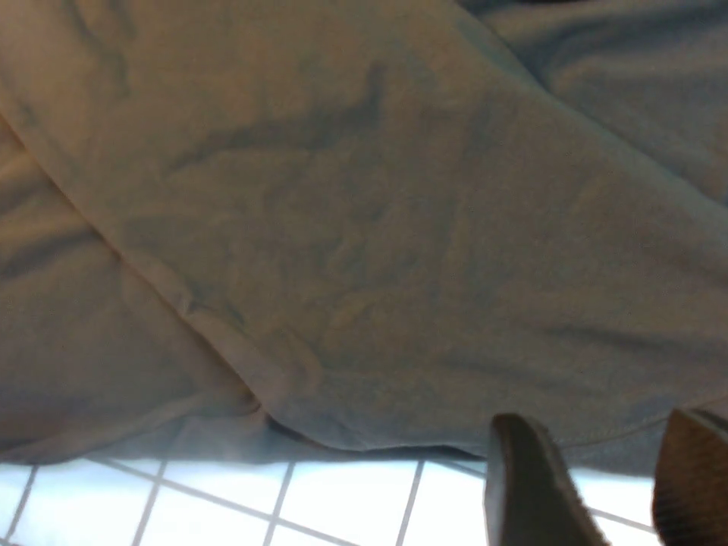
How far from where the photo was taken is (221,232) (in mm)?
293

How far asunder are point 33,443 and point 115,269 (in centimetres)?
7.6

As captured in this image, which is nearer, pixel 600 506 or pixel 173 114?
pixel 600 506

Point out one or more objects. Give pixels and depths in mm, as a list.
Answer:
- hem [628,441]: 269 mm

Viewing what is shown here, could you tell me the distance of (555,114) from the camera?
0.997ft

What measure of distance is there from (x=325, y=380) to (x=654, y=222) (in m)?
0.151

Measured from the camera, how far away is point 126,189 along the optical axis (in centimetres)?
29.8

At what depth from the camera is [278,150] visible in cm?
30.2

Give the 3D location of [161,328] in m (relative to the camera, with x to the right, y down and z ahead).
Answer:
(-0.084, 0.023, 0.283)

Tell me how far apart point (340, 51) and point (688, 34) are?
15.4cm

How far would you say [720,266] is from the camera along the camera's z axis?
286 millimetres

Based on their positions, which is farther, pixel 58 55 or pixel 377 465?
pixel 58 55

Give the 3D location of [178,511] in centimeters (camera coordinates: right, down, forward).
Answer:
(-7.2, 9.3, 26.5)

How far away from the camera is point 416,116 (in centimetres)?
30.5

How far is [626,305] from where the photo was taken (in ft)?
0.928

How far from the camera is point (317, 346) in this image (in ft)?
0.918

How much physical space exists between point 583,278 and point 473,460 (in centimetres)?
8.7
